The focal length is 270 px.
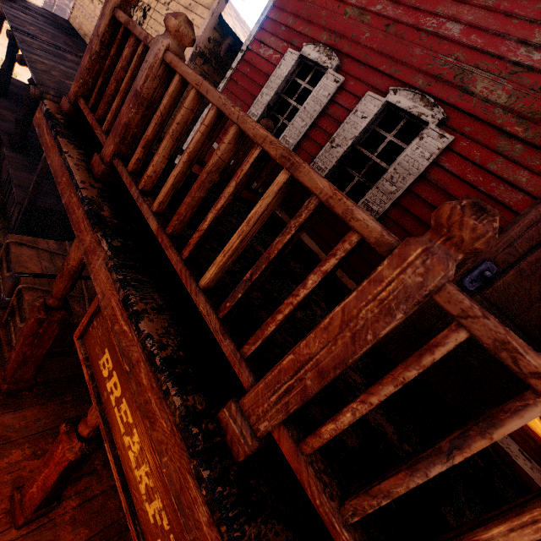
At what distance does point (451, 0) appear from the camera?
3.60m

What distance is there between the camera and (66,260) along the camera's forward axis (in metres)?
3.05

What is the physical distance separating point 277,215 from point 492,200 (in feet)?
9.78

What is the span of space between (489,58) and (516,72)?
1.25ft

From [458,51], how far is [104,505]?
755 cm

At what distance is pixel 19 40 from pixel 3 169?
339 cm

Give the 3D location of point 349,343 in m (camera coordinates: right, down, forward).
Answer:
(0.24, 0.22, 0.82)

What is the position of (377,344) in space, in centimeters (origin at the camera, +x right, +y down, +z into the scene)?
(104, 72, 264)

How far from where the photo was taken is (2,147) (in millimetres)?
8242

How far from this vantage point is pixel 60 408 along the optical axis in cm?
406

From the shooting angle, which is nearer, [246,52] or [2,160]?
[246,52]

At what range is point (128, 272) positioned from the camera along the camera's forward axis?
137 cm

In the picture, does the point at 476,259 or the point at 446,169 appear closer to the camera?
the point at 476,259

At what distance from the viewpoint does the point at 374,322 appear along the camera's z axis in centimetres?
79

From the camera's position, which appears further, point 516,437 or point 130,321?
point 516,437

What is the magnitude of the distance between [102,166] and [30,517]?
12.9ft

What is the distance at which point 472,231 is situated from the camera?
68 cm

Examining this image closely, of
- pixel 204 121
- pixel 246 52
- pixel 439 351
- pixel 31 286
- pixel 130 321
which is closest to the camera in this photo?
pixel 439 351

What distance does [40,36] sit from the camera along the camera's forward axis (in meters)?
7.98

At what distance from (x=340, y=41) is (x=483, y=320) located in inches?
215

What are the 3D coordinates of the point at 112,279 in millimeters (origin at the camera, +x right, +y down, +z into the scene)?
(-779, 44, 1336)

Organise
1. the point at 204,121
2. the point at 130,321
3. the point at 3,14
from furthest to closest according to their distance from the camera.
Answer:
the point at 3,14
the point at 204,121
the point at 130,321

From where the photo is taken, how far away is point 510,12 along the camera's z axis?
3219 mm
